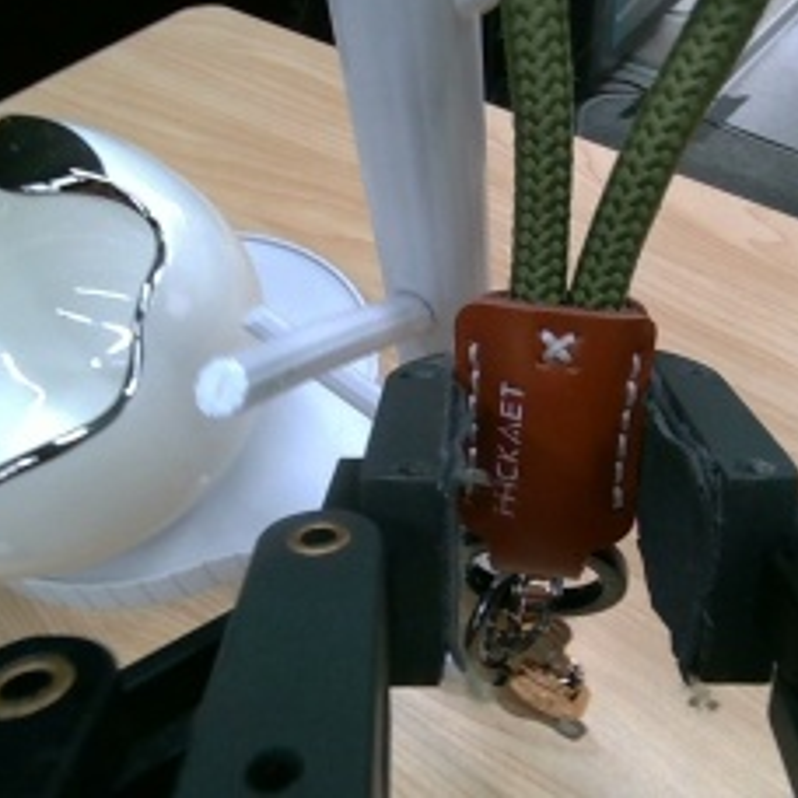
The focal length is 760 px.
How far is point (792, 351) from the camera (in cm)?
29.6
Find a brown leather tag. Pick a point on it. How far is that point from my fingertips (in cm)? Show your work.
Where the fingertips would meet: at (544, 435), depth ≈ 11.2 cm
Brown leather tag: at (551, 362), depth ≈ 9.0 cm
Forward = object depth - fingertip depth = 9.0 - 11.2 = -2.2 cm
Right of the fingertips ≈ -0.1 cm
Down from the fingertips ≈ -1.0 cm
Total distance = sqrt(forward^2 + right^2 + down^2) = sqrt((-2.2)^2 + (-0.1)^2 + (-1.0)^2) = 2.4 cm
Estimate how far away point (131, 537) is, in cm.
21.0
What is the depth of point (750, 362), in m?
0.29
